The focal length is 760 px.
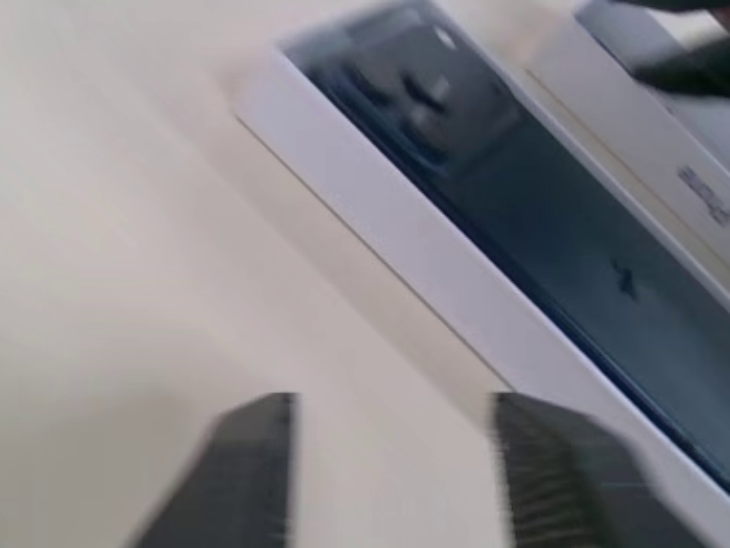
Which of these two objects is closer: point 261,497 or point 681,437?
point 261,497

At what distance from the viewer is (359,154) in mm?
171

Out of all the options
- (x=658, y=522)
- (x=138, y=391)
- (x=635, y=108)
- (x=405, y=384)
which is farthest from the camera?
(x=635, y=108)

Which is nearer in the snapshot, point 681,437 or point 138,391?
point 138,391

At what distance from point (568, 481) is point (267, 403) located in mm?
34

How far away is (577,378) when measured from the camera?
0.165 meters

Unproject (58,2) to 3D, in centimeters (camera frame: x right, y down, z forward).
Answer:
(-6.7, -5.9, 16.8)

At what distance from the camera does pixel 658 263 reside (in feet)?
0.745

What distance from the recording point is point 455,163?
18.6cm

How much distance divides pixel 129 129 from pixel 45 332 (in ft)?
0.190

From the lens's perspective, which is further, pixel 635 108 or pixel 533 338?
pixel 635 108

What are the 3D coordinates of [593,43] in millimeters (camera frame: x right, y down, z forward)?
(85, -86, 295)

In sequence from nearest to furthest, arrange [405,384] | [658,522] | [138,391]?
[658,522]
[138,391]
[405,384]

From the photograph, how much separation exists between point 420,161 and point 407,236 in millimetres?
18

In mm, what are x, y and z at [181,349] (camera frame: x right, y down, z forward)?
(-31, 13, 127)

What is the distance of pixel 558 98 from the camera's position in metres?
0.309

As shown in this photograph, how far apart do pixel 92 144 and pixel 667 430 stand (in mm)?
139

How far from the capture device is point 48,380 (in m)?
0.108

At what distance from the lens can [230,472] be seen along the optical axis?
0.236 feet

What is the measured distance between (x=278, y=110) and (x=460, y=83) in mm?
66

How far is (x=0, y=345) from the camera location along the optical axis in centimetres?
10.8

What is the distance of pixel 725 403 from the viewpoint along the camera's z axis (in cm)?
19.6

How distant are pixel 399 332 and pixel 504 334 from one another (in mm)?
24
